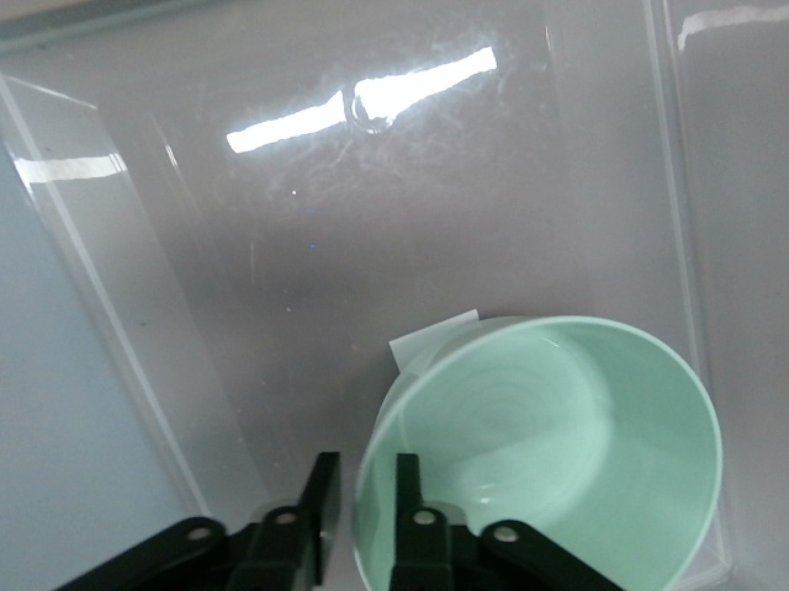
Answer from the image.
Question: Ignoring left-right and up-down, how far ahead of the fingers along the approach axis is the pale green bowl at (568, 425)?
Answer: Roughly 3.0cm.

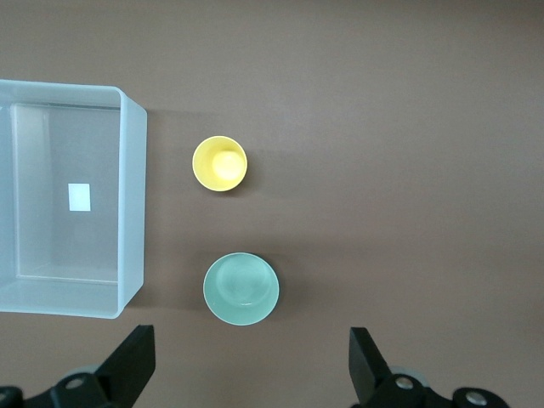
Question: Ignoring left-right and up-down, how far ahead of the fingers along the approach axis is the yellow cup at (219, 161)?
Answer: Roughly 38.7cm.

